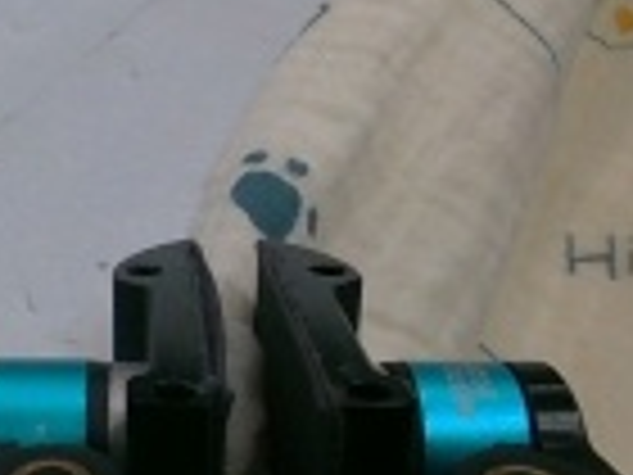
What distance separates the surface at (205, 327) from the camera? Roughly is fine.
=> 9 centimeters
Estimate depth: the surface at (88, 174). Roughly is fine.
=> 21 centimeters
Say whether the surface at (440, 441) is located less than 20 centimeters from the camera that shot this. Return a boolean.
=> True
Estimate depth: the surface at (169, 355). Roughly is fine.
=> 9 centimeters
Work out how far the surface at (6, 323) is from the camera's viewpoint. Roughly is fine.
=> 18 centimeters
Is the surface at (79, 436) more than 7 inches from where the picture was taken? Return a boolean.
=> False
